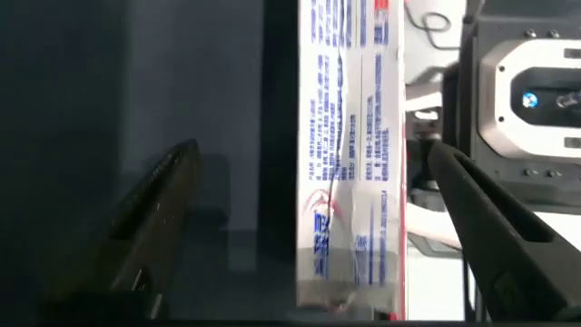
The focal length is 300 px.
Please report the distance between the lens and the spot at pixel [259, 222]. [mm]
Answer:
Approximately 158 mm.
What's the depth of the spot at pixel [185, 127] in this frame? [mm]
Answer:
Approximately 162 mm.
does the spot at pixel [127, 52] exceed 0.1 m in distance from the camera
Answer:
Yep.
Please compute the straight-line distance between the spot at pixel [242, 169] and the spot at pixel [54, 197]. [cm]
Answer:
Approximately 10.3 cm.
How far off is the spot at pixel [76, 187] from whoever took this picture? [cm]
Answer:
Approximately 15.9 cm.
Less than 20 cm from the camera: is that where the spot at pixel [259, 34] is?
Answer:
Yep.
